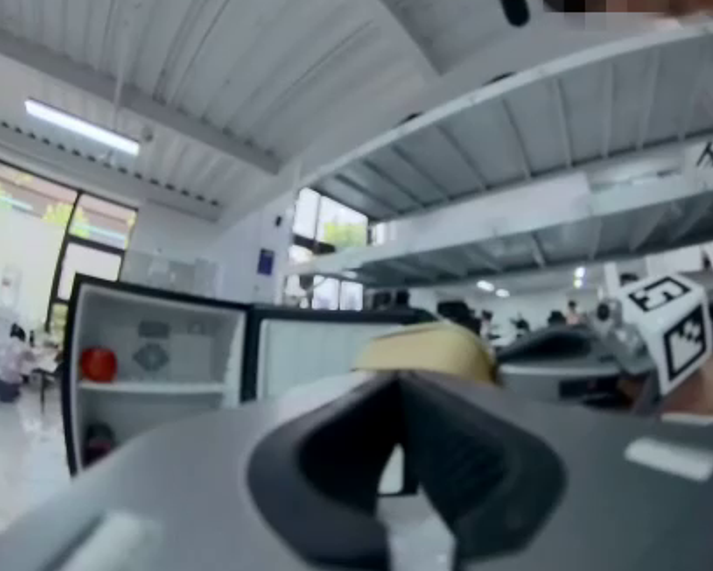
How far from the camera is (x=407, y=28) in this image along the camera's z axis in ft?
3.341

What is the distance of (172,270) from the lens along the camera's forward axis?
3.329m

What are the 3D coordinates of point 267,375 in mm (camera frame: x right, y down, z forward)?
(-211, 215, 619)

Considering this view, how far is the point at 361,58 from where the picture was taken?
1.416m

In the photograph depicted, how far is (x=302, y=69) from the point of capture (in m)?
1.533

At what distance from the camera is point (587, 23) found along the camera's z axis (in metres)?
0.684

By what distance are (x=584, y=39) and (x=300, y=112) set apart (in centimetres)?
217.5

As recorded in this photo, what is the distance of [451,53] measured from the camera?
1254 mm

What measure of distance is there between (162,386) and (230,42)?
2044mm

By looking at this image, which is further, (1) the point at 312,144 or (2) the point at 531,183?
(1) the point at 312,144

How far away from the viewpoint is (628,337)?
0.519 feet

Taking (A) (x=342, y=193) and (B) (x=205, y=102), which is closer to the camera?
(A) (x=342, y=193)

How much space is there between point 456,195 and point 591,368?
4.069 ft

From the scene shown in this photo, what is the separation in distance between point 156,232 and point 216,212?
0.990 m

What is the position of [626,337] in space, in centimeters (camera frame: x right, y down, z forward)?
(22.5, 5.5, 16.0)

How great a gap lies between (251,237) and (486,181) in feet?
13.870

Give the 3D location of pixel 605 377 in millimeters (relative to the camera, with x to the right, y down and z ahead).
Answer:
(194, 84, 158)

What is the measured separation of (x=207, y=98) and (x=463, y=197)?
2271mm

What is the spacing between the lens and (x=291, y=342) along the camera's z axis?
0.635 metres

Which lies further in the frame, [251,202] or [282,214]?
[282,214]

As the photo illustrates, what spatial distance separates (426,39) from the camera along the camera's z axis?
119.0cm

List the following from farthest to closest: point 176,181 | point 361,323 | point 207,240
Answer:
point 207,240 → point 176,181 → point 361,323

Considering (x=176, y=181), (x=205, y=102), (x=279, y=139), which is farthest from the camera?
(x=176, y=181)
